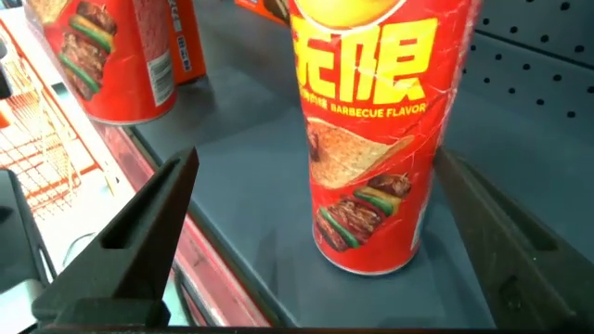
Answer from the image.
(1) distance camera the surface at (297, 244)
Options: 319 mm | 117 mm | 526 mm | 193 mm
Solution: 193 mm
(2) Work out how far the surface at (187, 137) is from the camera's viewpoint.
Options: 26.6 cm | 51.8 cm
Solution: 26.6 cm
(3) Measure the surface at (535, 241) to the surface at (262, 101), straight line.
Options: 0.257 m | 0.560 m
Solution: 0.257 m
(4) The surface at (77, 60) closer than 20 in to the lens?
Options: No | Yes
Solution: Yes
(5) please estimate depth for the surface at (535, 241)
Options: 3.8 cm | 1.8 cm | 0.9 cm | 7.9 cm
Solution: 7.9 cm
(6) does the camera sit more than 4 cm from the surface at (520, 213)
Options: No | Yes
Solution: Yes
